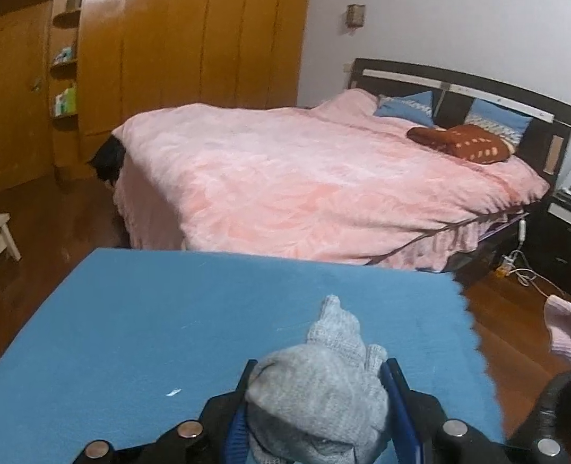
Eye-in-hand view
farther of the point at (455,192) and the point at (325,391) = point at (455,192)
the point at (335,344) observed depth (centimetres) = 11.3
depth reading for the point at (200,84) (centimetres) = 281.6
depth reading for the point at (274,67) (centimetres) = 315.6
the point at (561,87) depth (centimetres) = 132.9
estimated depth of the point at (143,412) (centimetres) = 24.5
